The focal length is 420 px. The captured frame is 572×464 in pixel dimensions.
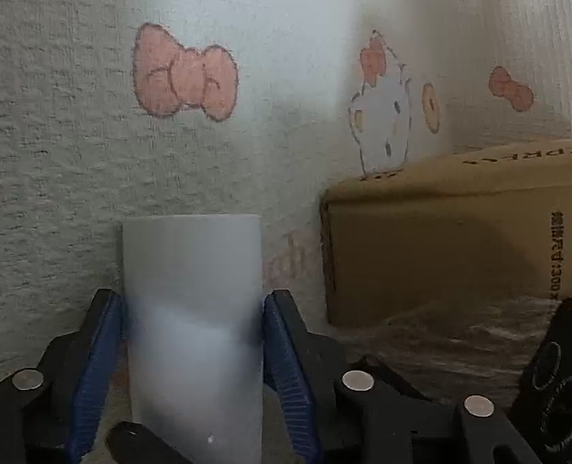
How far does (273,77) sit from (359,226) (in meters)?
0.085

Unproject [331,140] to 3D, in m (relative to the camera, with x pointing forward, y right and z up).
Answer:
(0.234, 0.027, 0.051)

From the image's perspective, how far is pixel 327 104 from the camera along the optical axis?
0.757 ft

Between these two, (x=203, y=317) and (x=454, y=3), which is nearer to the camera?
(x=203, y=317)

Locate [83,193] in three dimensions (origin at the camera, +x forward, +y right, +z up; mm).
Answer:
(113, -59, 11)

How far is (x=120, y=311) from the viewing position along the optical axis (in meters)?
0.114

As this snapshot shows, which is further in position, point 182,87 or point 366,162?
point 366,162

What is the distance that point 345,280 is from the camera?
220 millimetres

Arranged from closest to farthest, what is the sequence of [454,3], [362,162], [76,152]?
[76,152]
[362,162]
[454,3]

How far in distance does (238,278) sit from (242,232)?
0.013 metres

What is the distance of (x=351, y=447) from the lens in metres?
0.072

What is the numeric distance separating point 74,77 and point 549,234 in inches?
7.52

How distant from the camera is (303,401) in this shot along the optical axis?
0.275ft

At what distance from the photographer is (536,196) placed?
0.157m

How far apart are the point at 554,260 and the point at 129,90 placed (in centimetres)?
18.2

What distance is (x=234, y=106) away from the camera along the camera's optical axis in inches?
6.60

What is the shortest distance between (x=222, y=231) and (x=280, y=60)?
0.120 meters

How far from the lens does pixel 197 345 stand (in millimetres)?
111

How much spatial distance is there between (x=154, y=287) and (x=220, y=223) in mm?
25

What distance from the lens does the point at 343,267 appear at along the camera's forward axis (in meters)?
0.219

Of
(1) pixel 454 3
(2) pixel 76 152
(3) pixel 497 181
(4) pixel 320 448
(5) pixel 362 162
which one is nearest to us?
(4) pixel 320 448

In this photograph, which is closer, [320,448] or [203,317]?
[320,448]

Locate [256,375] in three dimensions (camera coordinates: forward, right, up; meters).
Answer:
(0.124, -0.008, -0.044)
